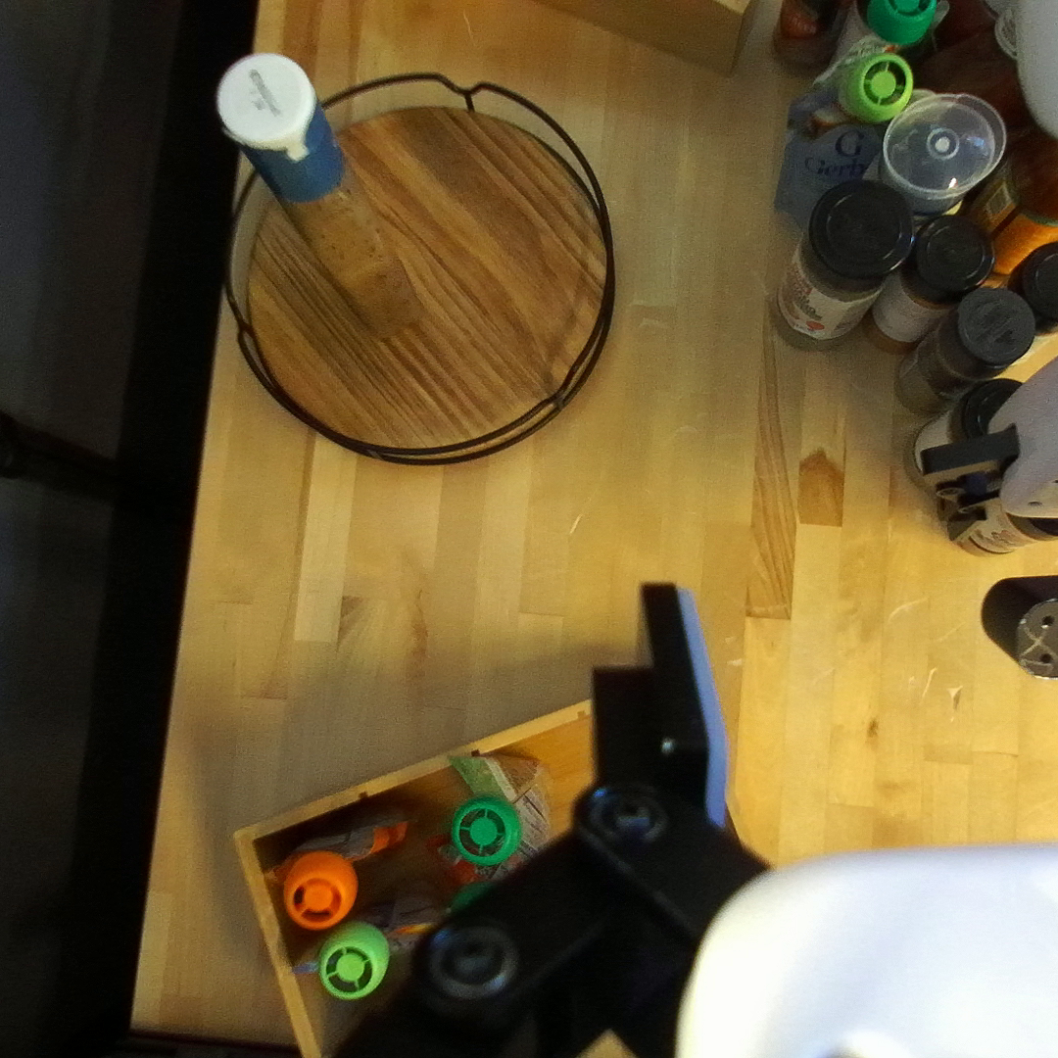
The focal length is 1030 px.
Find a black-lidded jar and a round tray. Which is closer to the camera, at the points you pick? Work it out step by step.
Black-lidded jar: pixel (980, 339), depth: about 53.9 cm
Round tray: pixel (444, 391), depth: about 64.0 cm
Compare the depths: 53.9 < 64.0
Answer: black-lidded jar
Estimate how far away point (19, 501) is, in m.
0.738
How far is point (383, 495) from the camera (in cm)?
66.0
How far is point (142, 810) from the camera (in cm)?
89.9
